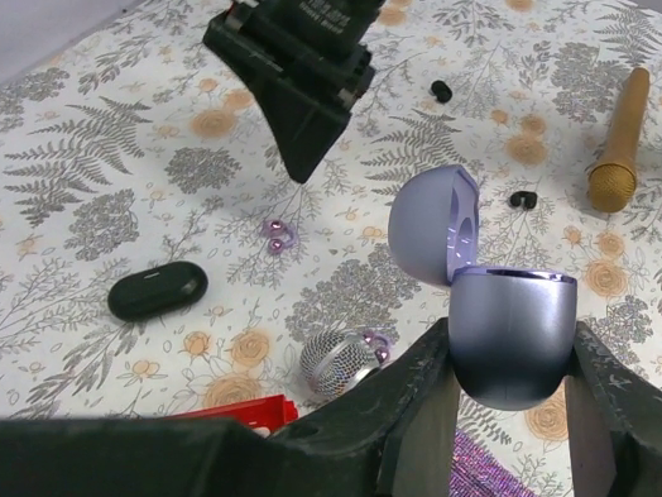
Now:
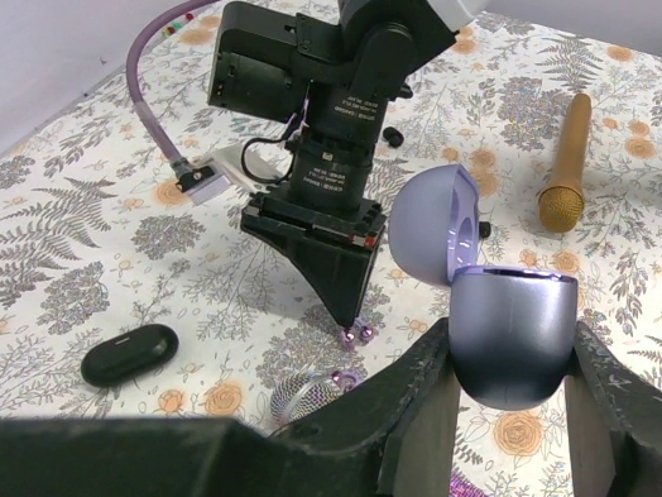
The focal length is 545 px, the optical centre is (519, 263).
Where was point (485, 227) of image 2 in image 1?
[532, 197]
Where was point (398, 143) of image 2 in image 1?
[446, 99]
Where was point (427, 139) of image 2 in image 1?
[476, 98]
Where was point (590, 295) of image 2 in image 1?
[633, 281]
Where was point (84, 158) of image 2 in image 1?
[120, 78]
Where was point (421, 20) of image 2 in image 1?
moved
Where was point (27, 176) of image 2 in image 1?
[60, 90]
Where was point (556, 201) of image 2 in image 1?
[608, 179]
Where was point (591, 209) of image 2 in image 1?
[641, 191]
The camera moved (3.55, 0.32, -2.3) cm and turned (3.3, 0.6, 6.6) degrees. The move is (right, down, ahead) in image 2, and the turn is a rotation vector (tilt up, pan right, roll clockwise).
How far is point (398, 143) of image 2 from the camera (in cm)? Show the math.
In image 1: (446, 99)
Lens distortion: small
Corrected for the turn = (446, 99) rotated by (-3.3, -0.6, -6.6) degrees = (425, 142)
Parallax in x = 425 - 398 = 27 px
Pixels from centre = 425 - 519 = -94 px
Depth = (focal length · move right - pixels from centre · move ahead) / parallax = (545 · 3.55 - (-94) · (-2.3)) / 27 = (1934.75 - 216.2) / 27 = 1718.55 / 27 = 63.6 cm
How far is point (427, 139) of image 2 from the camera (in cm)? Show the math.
In image 1: (476, 98)
Lens distortion: small
Corrected for the turn = (476, 98) rotated by (-3.3, -0.6, -6.6) degrees = (454, 138)
Parallax in x = 454 - 427 = 27 px
Pixels from centre = 454 - 519 = -65 px
Depth = (focal length · move right - pixels from centre · move ahead) / parallax = (545 · 3.55 - (-65) · (-2.3)) / 27 = (1934.75 - 149.5) / 27 = 1785.25 / 27 = 66.1 cm
